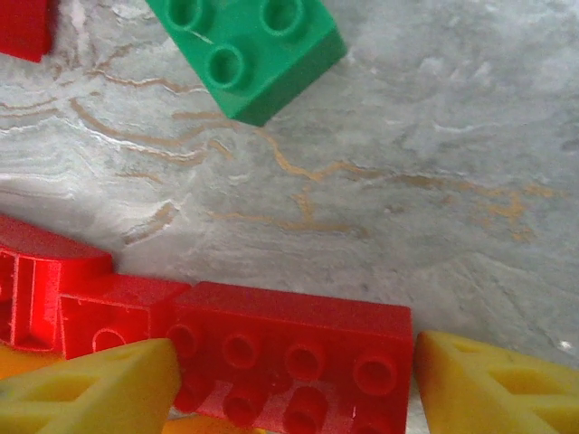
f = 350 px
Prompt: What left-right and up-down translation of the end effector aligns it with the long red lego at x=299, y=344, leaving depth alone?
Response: right by 0.0 in and up by 0.4 in

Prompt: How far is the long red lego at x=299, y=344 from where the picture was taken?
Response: 3.2 in

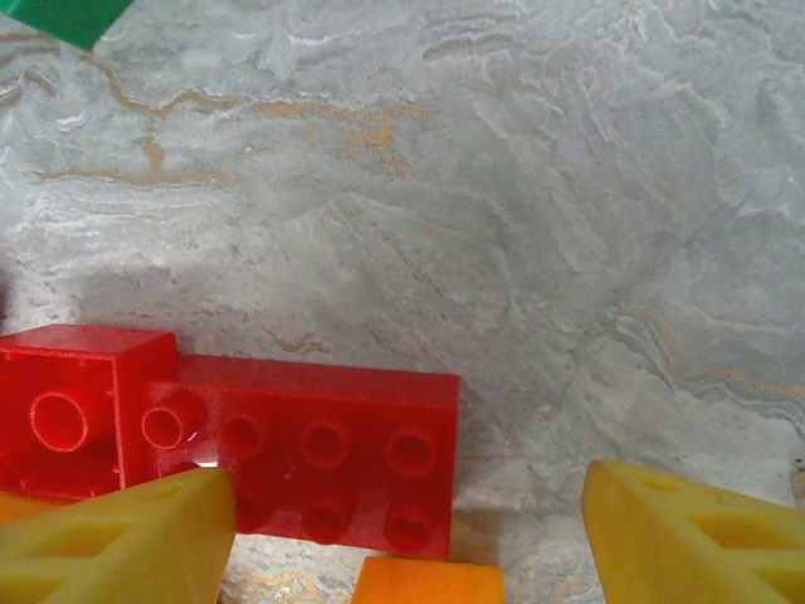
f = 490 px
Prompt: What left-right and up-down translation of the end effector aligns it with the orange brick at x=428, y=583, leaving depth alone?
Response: right by 0.2 in and down by 1.1 in

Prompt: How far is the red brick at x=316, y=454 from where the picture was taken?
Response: 3.7 in

